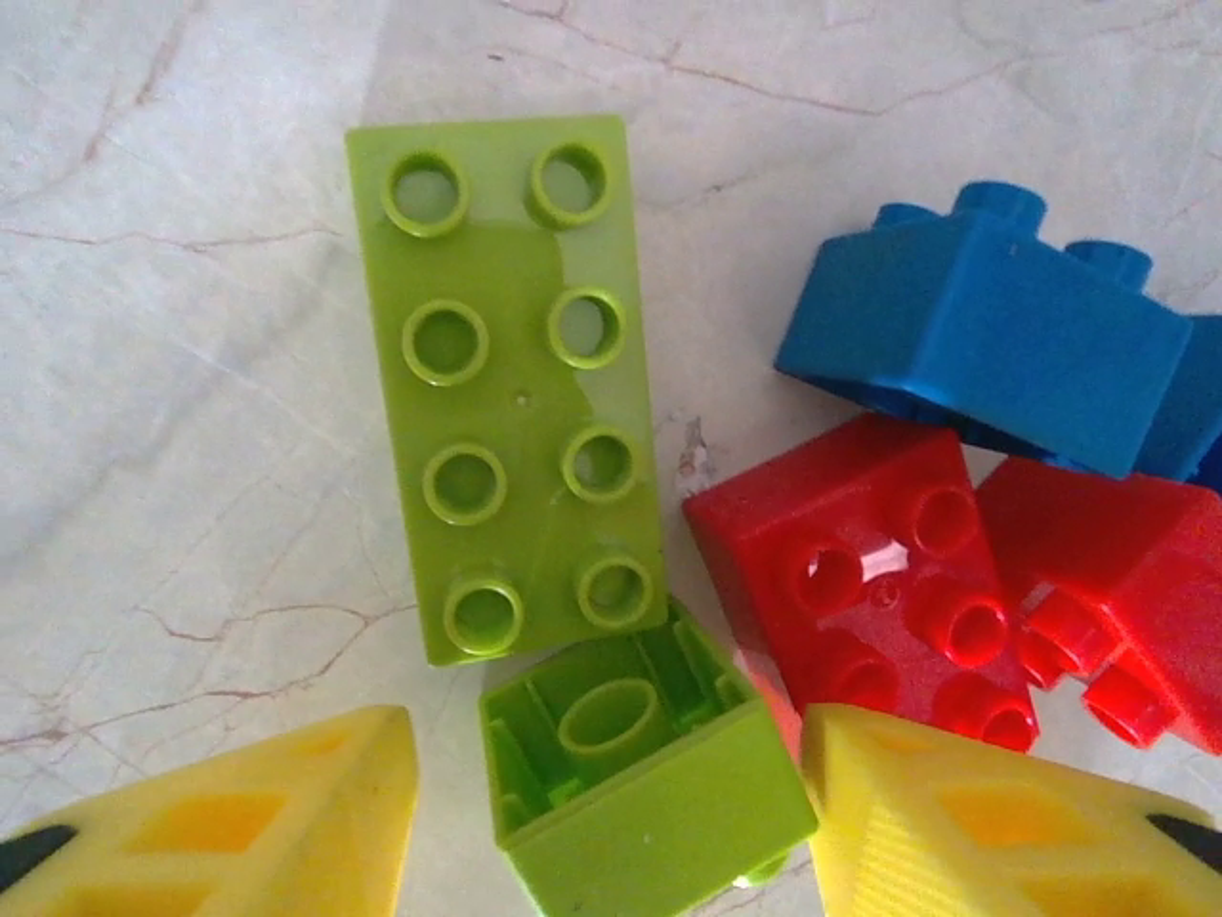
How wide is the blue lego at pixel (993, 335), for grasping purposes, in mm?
~27 mm
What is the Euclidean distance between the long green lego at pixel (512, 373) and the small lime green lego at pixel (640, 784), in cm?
~4.6 cm
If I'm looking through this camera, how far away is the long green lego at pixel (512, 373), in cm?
~8.6 cm
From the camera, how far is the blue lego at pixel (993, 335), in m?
~0.077 m
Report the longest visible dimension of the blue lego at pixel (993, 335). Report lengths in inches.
~1.7 in
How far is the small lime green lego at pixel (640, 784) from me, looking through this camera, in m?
~0.076 m
